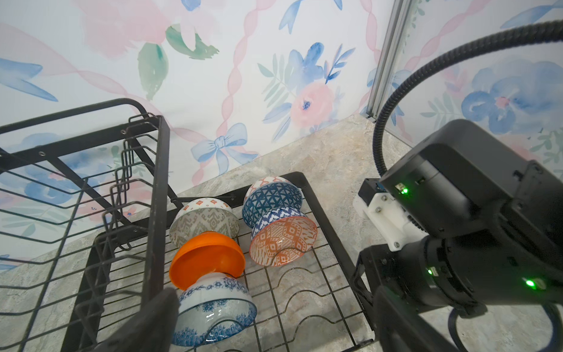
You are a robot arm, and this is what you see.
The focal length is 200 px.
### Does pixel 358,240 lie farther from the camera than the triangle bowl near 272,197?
Yes

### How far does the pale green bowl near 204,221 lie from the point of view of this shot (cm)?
Roughly 32 cm from the viewpoint.

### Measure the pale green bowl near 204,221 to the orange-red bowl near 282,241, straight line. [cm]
Approximately 13 cm.

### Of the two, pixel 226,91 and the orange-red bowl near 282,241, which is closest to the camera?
The orange-red bowl near 282,241 is the nearer one.

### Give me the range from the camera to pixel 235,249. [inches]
I'd estimate 11 in.

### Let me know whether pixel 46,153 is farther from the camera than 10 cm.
Yes

